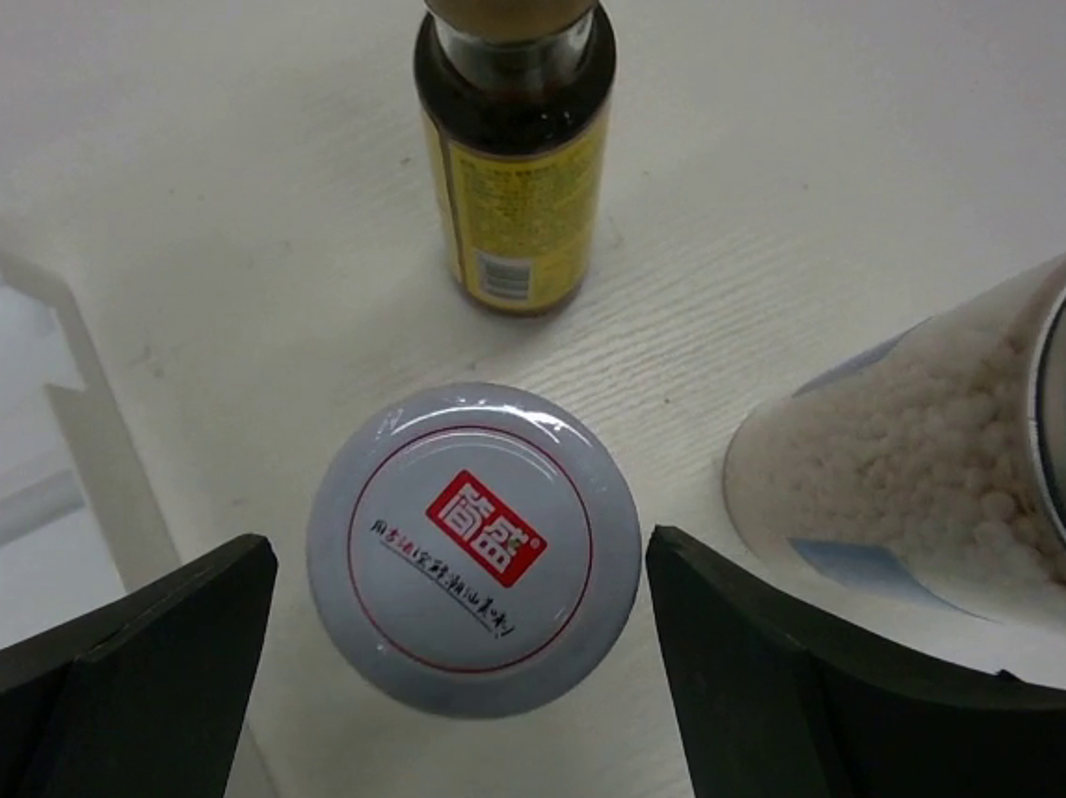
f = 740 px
**Question:** Judging by the image, how wide do you think the loose jar is (m)?
**Answer:** Probably around 0.058 meters.

**Question:** Which is farther from the spot the photo was taken from, the granule shaker or the amber bottle?
**Answer:** Looks like the amber bottle.

**Question:** What is the depth value of the loose jar (m)?
**Answer:** Depth: 0.123 meters.

